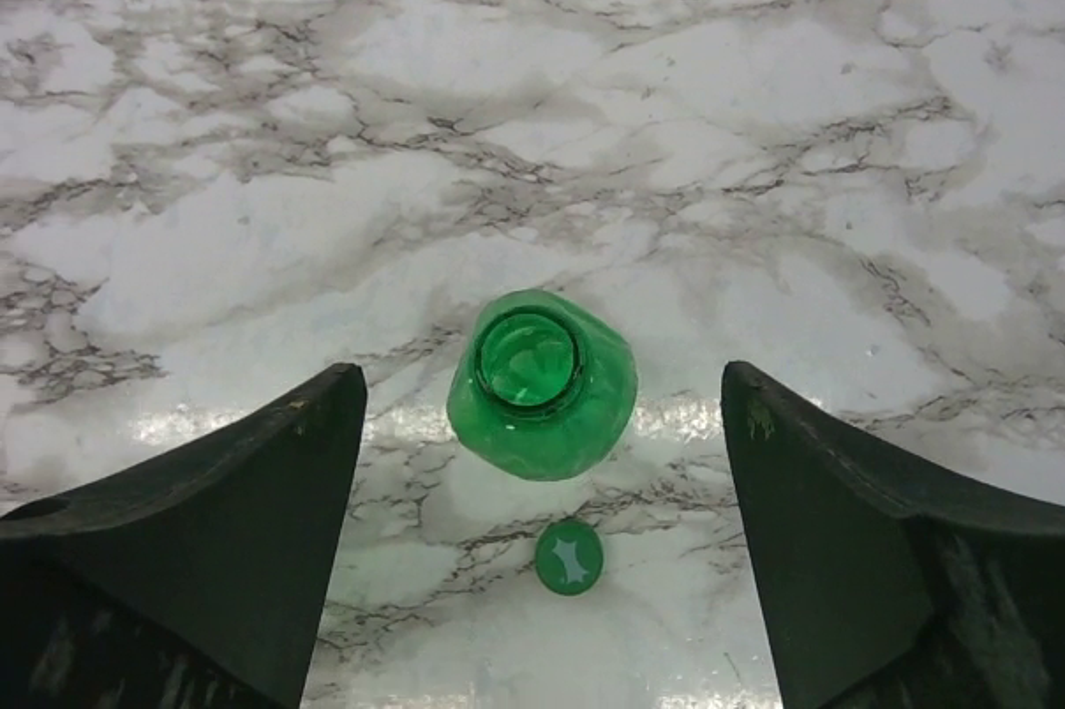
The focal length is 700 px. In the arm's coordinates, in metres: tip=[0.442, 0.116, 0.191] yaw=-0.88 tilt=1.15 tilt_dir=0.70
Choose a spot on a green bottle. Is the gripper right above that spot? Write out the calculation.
Green bottle: at (547, 383)
Going straight down, the gripper lands at: (545, 391)
Gap right in the image ≈ 0.001 m
Gap up in the image ≈ 0.002 m
Image right, in the arm's axes = (cos(yaw), sin(yaw)) = (cos(-0.88), sin(-0.88)) = (0.637, -0.771)
Image up, in the arm's axes = (-sin(yaw), cos(yaw)) = (0.771, 0.637)
Move = gap right * image right + gap up * image up = 0.001 * (0.637, -0.771) + 0.002 * (0.771, 0.637) = (0.002, 0.001) m
Target = tip + move = (0.442, 0.116) + (0.002, 0.001) = (0.444, 0.117) m
Distance to move = sqrt(0.002^2 + 0.001^2) = 0.002 m
Lined up (within 0.02 m)? 0.002 < 0.02, so yes
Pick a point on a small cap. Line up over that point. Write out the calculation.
Small cap: at (570, 551)
Going straight down, the gripper lands at: (545, 391)
Gap right in the image ≈ 0.002 m
Gap up in the image ≈ -0.048 m
Image right, in the arm's axes = (cos(yaw), sin(yaw)) = (cos(-0.88), sin(-0.88)) = (0.637, -0.771)
Image up, in the arm's axes = (-sin(yaw), cos(yaw)) = (0.771, 0.637)
Move = gap right * image right + gap up * image up = 0.002 * (0.637, -0.771) + (-0.048) * (0.771, 0.637) = (-0.036, -0.032) m
Target = tip + move = (0.442, 0.116) + (-0.036, -0.032) = (0.406, 0.084) m
Distance to move = sqrt((-0.036)^2 + (-0.032)^2) = 0.048 m
Lined up already (within 0.02 m)? 0.048 >= 0.02, so no
